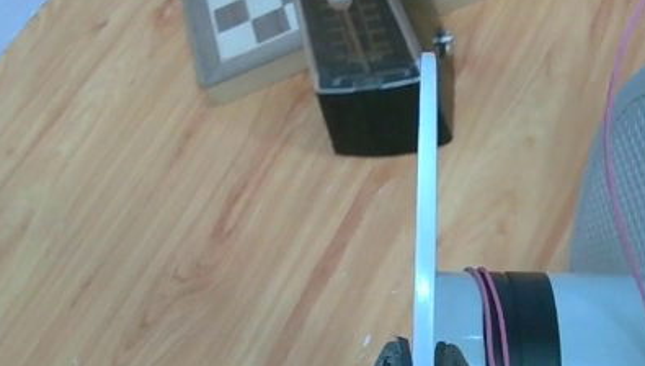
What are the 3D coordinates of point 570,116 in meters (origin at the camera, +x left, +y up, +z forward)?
(-0.178, 0.048, 0.496)

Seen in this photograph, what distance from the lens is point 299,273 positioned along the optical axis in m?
0.502

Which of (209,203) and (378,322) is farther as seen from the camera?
(209,203)

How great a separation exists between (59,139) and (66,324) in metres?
0.184

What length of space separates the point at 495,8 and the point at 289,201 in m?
0.228

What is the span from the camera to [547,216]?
1.508 ft

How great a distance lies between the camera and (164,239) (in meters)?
0.560

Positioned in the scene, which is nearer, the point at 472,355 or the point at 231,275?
the point at 472,355

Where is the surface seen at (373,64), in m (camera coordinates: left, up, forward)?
(-0.035, 0.077, 0.478)

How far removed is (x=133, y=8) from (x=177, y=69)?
106mm

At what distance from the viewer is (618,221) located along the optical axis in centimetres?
19.9

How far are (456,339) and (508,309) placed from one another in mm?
17

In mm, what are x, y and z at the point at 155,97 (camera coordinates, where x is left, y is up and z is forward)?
(140, 72, 650)

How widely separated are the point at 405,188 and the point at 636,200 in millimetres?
324

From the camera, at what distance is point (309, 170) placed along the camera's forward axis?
0.549m

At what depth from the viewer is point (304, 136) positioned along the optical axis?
0.569 metres

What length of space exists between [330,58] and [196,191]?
0.543 feet

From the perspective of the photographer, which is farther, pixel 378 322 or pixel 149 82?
pixel 149 82

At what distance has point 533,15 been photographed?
1.833 feet

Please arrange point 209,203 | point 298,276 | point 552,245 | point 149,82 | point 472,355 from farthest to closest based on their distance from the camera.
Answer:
point 149,82, point 209,203, point 298,276, point 552,245, point 472,355

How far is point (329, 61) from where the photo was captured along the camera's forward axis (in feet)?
1.590

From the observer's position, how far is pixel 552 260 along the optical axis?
17.38 inches

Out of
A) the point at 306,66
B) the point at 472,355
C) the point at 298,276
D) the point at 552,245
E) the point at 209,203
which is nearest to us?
the point at 472,355
